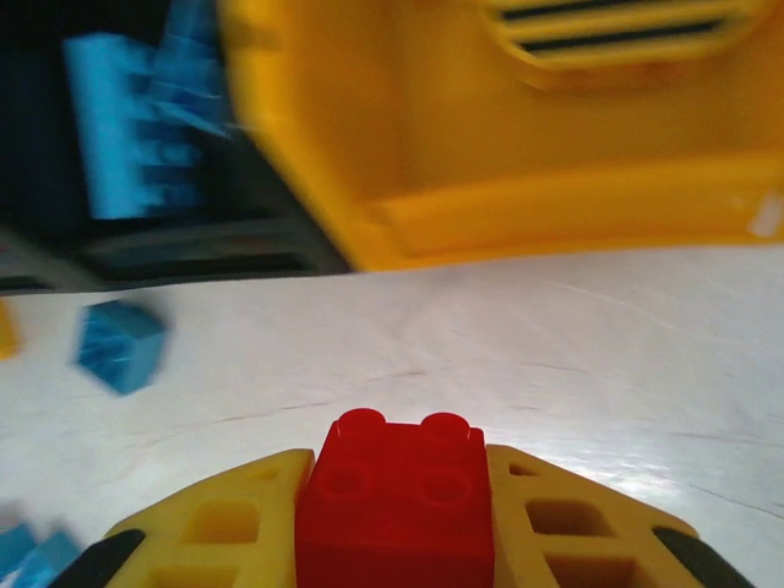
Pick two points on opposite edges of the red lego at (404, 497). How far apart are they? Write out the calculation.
True size ≈ 2.8 cm
Edges: (299, 497), (490, 497)
Size in pixels = 490 - 299 = 191 px
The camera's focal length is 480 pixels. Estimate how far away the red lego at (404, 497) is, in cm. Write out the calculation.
Distance = focal length * true size / size in pixels = 480 * 2.8 / 191 = 7.0 cm
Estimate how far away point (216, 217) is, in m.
0.156
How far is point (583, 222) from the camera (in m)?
0.119
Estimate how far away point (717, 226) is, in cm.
11.2
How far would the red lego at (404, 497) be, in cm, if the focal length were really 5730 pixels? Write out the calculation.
Distance = focal length * true size / size in pixels = 5730 * 2.8 / 191 = 84.0 cm
